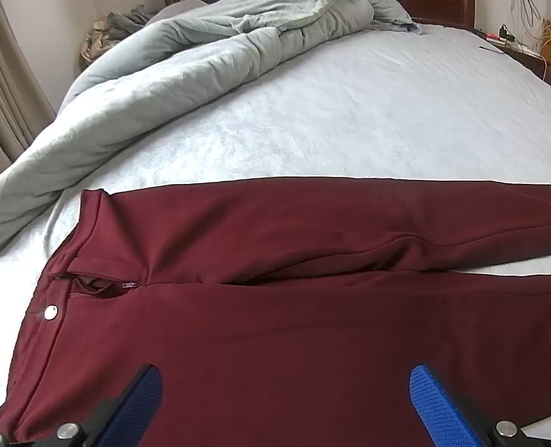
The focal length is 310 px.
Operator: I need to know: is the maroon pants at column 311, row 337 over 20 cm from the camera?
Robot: yep
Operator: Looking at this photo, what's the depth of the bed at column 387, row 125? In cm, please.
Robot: Maybe 53.5 cm.
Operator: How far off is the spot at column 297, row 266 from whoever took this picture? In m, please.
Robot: 0.283 m from the camera.
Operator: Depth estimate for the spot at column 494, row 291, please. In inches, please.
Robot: Looks like 9.6 in.
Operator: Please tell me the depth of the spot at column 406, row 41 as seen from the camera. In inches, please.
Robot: About 38.7 in from the camera.
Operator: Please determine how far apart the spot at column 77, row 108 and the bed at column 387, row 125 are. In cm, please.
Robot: approx 71.7 cm
